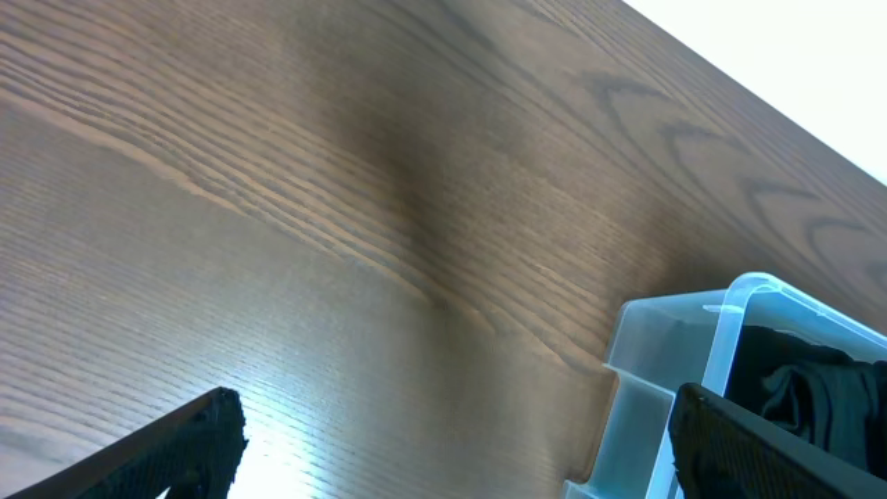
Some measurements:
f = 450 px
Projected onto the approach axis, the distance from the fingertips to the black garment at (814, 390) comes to 14 cm.
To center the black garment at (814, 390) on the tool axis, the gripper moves 23 cm right and 13 cm down.
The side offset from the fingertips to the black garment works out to 23 cm right.
